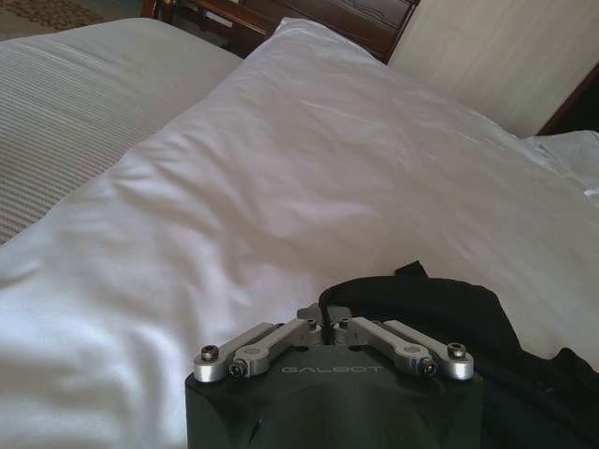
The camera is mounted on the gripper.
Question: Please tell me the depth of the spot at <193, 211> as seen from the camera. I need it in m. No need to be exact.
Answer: About 0.30 metres

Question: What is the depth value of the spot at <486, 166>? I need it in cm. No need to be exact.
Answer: About 77 centimetres

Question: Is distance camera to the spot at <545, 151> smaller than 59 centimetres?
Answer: No

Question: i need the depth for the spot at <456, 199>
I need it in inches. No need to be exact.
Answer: About 22 inches

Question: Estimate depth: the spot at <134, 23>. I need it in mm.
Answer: About 1127 millimetres

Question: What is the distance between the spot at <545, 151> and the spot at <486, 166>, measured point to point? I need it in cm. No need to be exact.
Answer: About 80 centimetres

